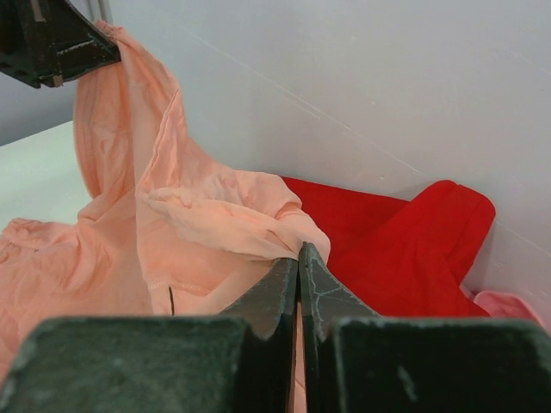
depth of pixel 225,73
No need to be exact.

About 58 centimeters

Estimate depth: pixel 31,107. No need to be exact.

About 74 centimeters

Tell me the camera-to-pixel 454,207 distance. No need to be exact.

About 39 centimeters

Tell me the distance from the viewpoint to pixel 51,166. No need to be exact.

About 68 centimeters

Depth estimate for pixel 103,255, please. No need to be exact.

About 51 centimeters

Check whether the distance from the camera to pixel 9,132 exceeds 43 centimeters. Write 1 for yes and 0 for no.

1

